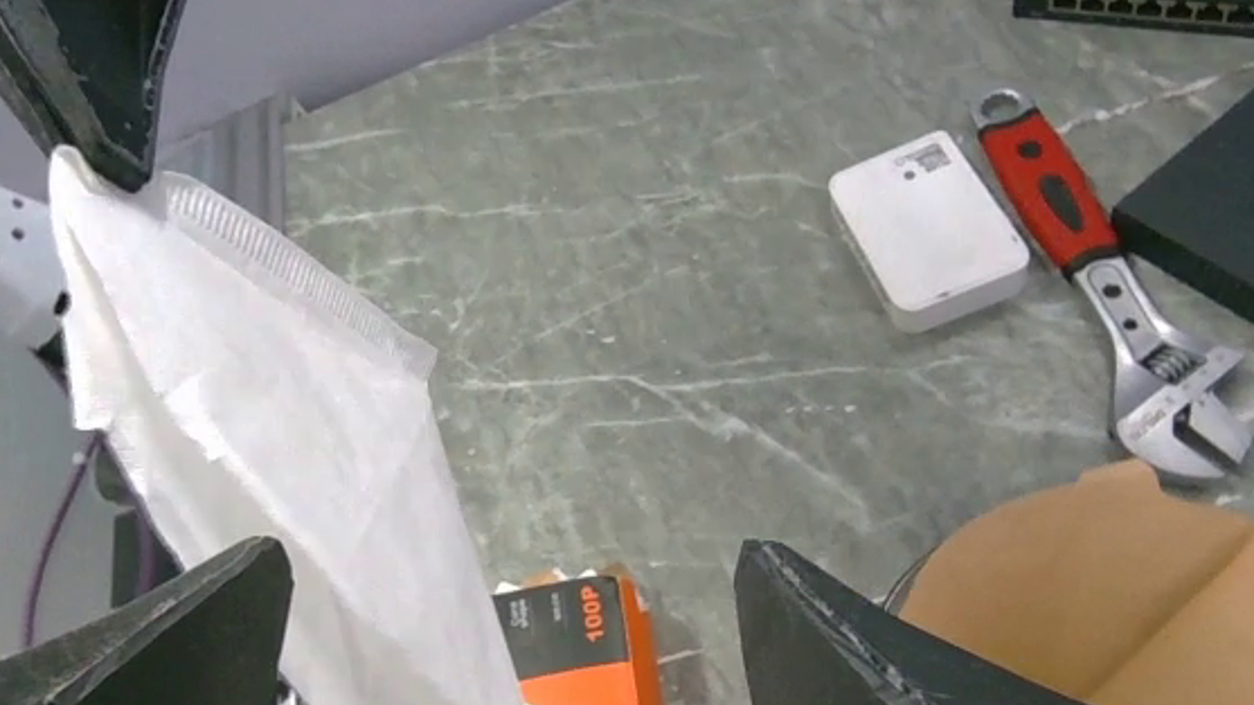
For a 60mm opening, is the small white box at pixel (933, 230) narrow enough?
No.
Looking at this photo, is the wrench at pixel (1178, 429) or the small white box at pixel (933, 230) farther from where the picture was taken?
The small white box is the more distant one.
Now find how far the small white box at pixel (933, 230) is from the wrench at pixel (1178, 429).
About 0.151m.
